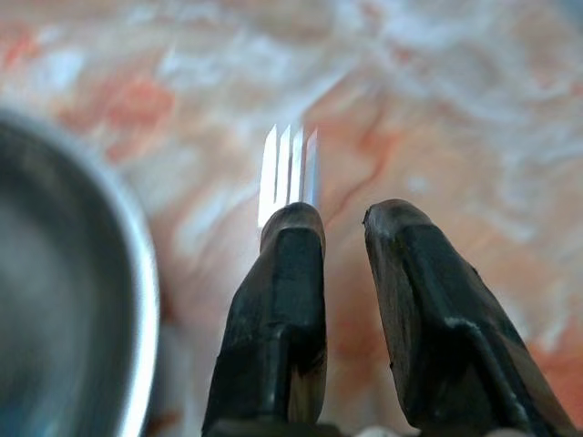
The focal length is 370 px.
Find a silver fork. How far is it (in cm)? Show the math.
Pixel: (290, 172)
Endpoints: (260, 176), (317, 178)
Apparent size = √((317 − 260)² + (178 − 176)²) = 57 px
Physical size ≈ 2.5 cm
Distance = focal length × physical size / apparent size = 370 × 2.5 / 57 = 16.2 cm
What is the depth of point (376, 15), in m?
0.27
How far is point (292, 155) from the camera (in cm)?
16.8
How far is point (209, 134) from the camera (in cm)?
17.2
